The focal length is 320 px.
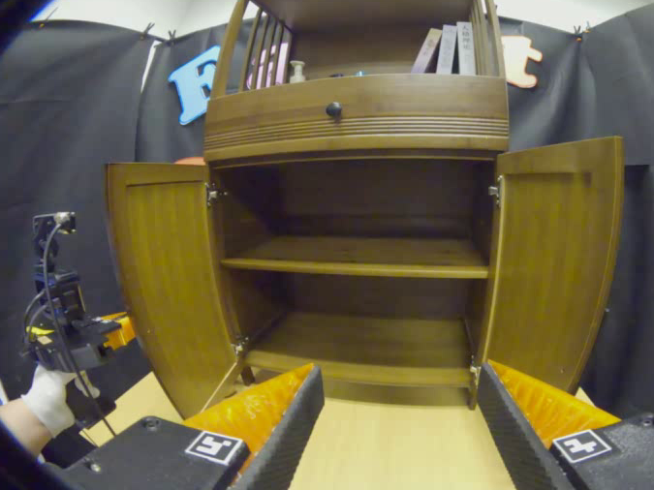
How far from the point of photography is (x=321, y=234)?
87.0cm

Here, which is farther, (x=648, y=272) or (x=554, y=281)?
(x=648, y=272)

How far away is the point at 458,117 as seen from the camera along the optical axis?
420 mm

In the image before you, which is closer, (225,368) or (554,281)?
(554,281)

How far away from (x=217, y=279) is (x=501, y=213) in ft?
1.82

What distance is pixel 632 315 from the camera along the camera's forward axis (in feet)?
1.96

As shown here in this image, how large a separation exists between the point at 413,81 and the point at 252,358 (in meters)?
0.75

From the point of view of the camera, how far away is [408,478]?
15.03 inches

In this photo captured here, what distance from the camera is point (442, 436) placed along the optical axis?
476 millimetres

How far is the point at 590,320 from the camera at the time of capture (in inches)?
7.52

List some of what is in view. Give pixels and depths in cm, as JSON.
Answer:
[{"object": "bare shelves", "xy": [357, 256], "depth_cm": 62.6}, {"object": "brown shoe cabinet", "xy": [357, 120], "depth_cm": 47.0}, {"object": "light wooden floor", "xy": [395, 474], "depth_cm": 40.0}]

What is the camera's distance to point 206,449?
0.231ft

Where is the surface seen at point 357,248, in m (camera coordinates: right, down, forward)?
(0.068, 0.009, 0.696)

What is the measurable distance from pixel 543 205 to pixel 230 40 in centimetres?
70.7

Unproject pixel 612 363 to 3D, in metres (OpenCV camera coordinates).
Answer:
(0.971, 0.492, 0.652)

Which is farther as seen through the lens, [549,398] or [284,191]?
[284,191]

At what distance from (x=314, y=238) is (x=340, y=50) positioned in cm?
66.6

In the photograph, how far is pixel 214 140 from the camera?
545mm
